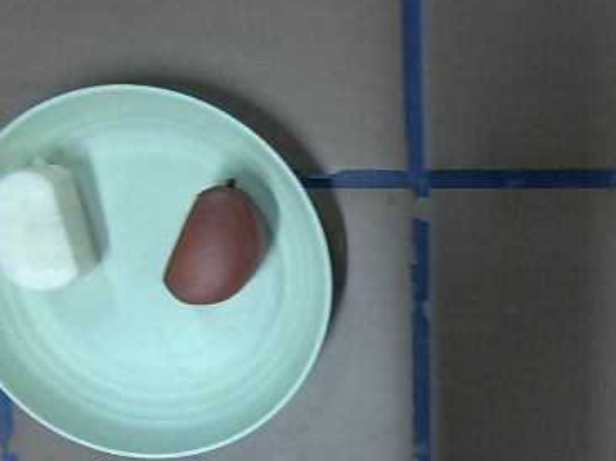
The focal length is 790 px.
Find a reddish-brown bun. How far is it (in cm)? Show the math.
Position in the image: (216, 248)
Edges: (195, 304), (245, 192)
Apparent size = √((245 − 195)² + (304 − 192)²) = 123 px
Real size ≈ 6.3 cm
Distance from the camera = focal length × real size ÷ apparent size = 790 × 6.3 ÷ 123 = 40.5 cm
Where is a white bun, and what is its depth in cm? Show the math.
Position in the image: (41, 226)
Edges: (18, 170), (51, 290)
Apparent size = √((51 − 18)² + (290 − 170)²) = 124 px
Real size ≈ 6.4 cm
Distance from the camera = focal length × real size ÷ apparent size = 790 × 6.4 ÷ 124 = 40.8 cm
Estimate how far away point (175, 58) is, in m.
0.418
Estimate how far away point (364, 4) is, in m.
0.409
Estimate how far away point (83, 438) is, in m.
0.441
